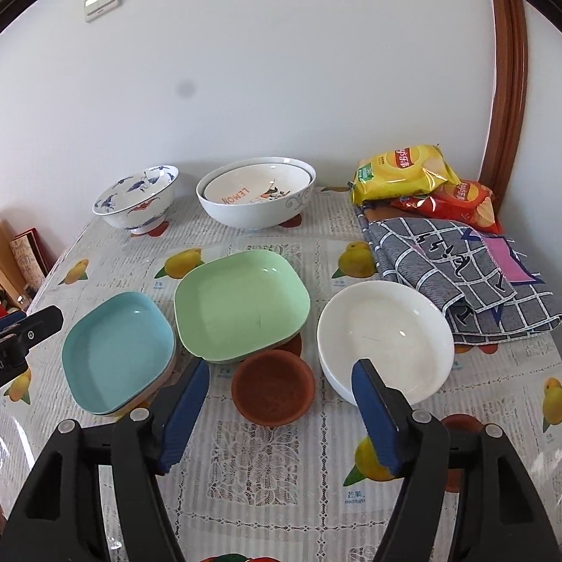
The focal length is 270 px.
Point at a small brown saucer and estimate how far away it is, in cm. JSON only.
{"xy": [272, 386], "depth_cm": 23.4}
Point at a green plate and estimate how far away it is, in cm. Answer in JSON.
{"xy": [239, 303], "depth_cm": 31.7}
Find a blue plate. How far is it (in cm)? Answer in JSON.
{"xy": [116, 349], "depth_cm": 27.2}
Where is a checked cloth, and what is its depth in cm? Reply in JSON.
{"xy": [461, 277], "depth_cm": 27.9}
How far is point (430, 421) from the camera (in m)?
0.069
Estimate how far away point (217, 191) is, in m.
0.440
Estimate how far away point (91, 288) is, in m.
0.359
